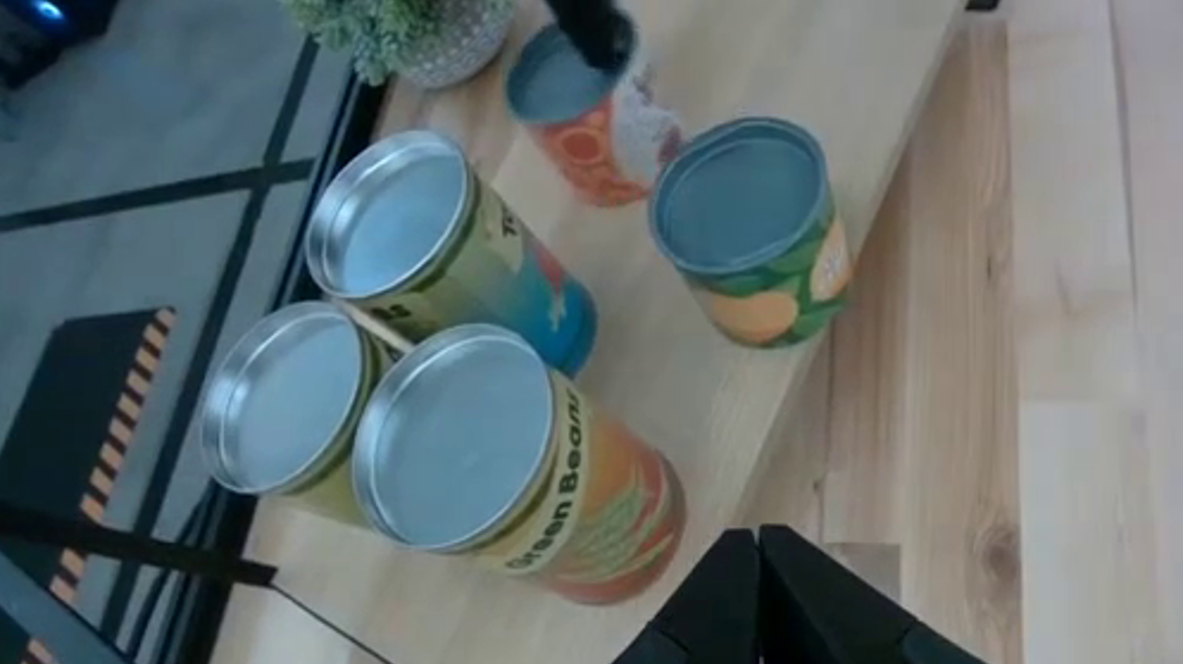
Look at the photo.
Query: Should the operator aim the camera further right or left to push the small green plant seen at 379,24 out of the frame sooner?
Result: right
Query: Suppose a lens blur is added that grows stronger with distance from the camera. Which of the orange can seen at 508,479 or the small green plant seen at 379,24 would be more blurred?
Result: the small green plant
